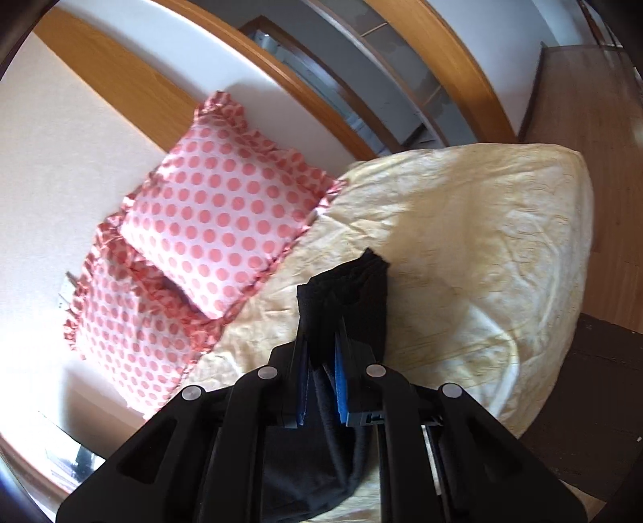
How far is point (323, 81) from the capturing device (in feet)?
6.80

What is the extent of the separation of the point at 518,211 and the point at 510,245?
0.125ft

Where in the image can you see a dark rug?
(594,394)

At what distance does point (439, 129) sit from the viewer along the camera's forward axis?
120.2 centimetres

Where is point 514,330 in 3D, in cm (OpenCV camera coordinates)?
(12.8, 4.6, 11.9)

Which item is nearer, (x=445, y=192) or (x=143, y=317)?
(x=445, y=192)

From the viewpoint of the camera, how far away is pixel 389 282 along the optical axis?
239 mm

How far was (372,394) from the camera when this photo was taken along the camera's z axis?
68 mm

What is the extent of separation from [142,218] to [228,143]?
26.4cm

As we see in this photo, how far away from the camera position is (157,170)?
49.3cm

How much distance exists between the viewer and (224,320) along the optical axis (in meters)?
0.51

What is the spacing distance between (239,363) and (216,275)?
0.700ft

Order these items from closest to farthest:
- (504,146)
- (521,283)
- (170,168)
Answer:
(521,283) < (504,146) < (170,168)

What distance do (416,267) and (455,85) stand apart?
59.65 inches

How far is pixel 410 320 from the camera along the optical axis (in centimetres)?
19.2

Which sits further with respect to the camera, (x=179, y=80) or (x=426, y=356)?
(x=179, y=80)

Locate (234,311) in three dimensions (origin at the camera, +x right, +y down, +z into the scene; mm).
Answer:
(-188, 114, 514)

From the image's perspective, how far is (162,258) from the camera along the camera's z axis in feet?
1.59
